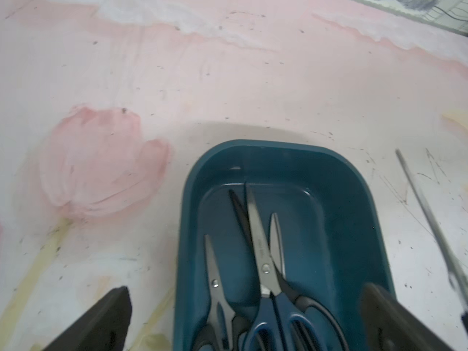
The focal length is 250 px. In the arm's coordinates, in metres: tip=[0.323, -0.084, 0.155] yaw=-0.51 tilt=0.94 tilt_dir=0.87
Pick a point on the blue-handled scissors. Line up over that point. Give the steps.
Blue-handled scissors: pixel (277, 312)
Going straight down, the gripper lands at: (206, 295)
Error right in the image ≈ 0.057 m
Error up in the image ≈ -0.013 m
Image right, in the arm's axes = (cos(yaw), sin(yaw)) = (cos(-0.51), sin(-0.51)) = (0.873, -0.488)
Image up, in the arm's axes = (-sin(yaw), cos(yaw)) = (0.488, 0.873)
Move = error right × image right + error up × image up = 0.057 × (0.873, -0.488) + (-0.013) × (0.488, 0.873) = (0.043, -0.039) m
New position = tip + move = (0.323, -0.084) + (0.043, -0.039) = (0.366, -0.123) m
Distance to move = √(0.043² + (-0.039)²) = 0.058 m
Already lined up (within 0.02 m)? 0.058 ≥ 0.02, so no
